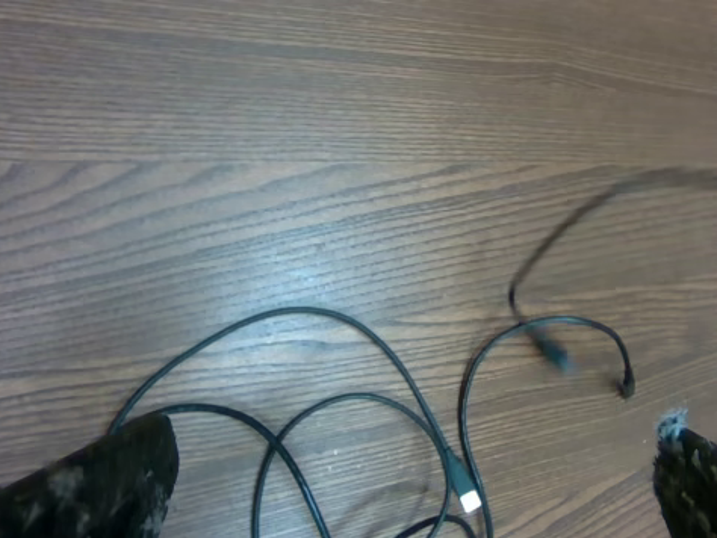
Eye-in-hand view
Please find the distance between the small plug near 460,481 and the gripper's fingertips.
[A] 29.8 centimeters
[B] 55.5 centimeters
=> [A] 29.8 centimeters
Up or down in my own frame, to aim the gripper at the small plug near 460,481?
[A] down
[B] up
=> [A] down
